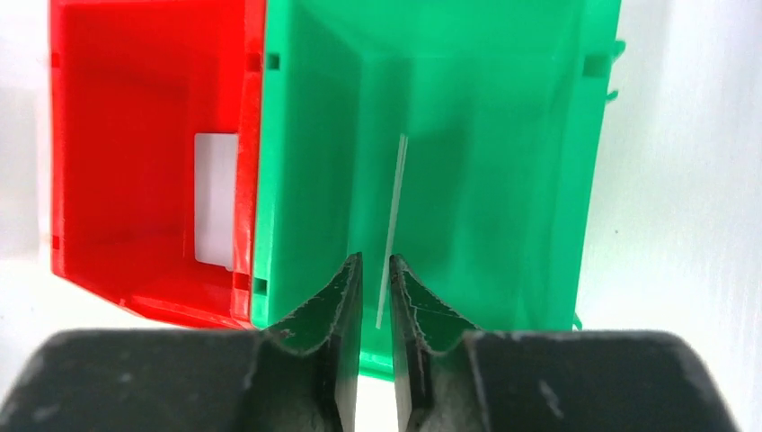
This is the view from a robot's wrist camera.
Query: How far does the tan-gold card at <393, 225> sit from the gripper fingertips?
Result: 68 millimeters.
